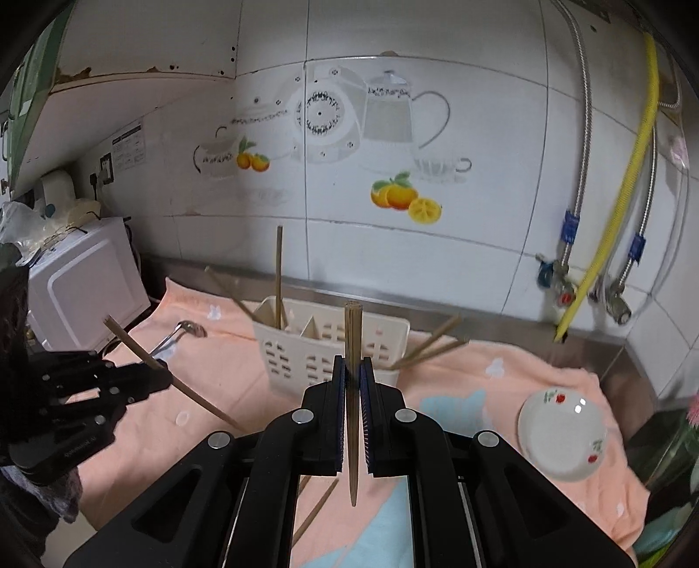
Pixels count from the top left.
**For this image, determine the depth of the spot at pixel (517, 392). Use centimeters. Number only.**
37.5

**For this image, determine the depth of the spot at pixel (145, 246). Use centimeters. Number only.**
55.7

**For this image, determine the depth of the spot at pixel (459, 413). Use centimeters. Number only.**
36.5

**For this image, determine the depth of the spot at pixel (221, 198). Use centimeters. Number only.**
42.1

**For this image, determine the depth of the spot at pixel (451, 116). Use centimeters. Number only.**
26.4

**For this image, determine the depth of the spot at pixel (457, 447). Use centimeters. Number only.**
6.3

